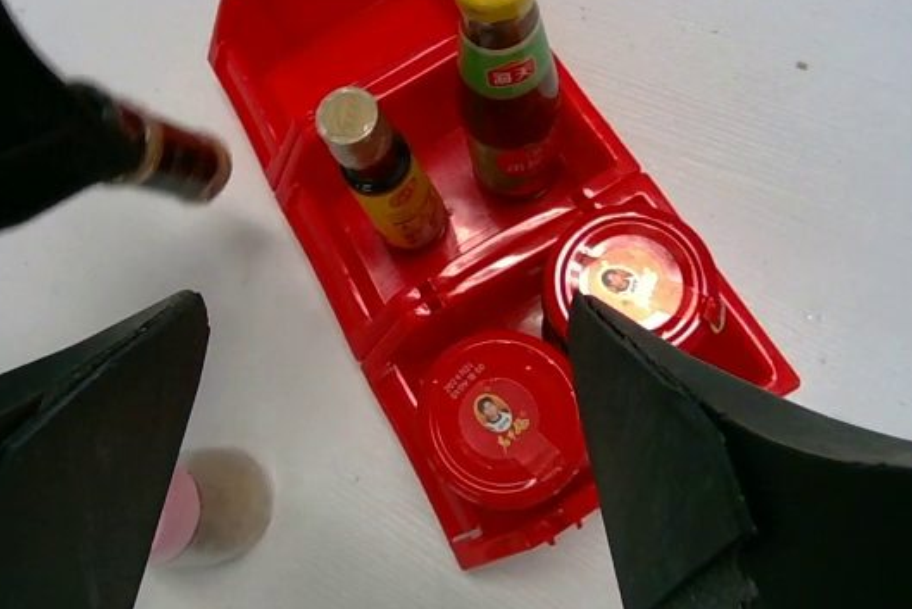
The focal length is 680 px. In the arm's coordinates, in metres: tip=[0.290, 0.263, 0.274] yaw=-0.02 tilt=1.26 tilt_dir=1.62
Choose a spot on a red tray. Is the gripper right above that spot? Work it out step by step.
Red tray: pixel (350, 9)
Going straight down, the gripper lands at: (462, 389)
Offset right in the picture ≈ -0.092 m
Offset up in the picture ≈ 0.283 m
Picture right, in the arm's axes = (cos(yaw), sin(yaw)) = (cos(-0.02), sin(-0.02)) = (1.000, -0.020)
Picture up, in the arm's axes = (-sin(yaw), cos(yaw)) = (0.020, 1.000)
Move = offset right × picture right + offset up × picture up = -0.092 × (1.000, -0.020) + 0.283 × (0.020, 1.000) = (-0.086, 0.285) m
Target = tip + move = (0.290, 0.263) + (-0.086, 0.285) = (0.204, 0.548) m
Distance to move = √((-0.086)² + 0.285²) = 0.298 m
Lined up (within 0.02 m)? 0.298 ≥ 0.02, so no
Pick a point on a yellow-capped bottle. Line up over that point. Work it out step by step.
Yellow-capped bottle: pixel (507, 66)
Going straight down, the gripper lands at: (462, 389)
Offset right in the picture ≈ 0.023 m
Offset up in the picture ≈ 0.130 m
Picture right, in the arm's axes = (cos(yaw), sin(yaw)) = (cos(-0.02), sin(-0.02)) = (1.000, -0.020)
Picture up, in the arm's axes = (-sin(yaw), cos(yaw)) = (0.020, 1.000)
Move = offset right × picture right + offset up × picture up = 0.023 × (1.000, -0.020) + 0.130 × (0.020, 1.000) = (0.026, 0.130) m
Target = tip + move = (0.290, 0.263) + (0.026, 0.130) = (0.316, 0.393) m
Distance to move = √(0.026² + 0.130²) = 0.133 m
Lined up to begin with (within 0.02 m)? 0.133 ≥ 0.02, so no
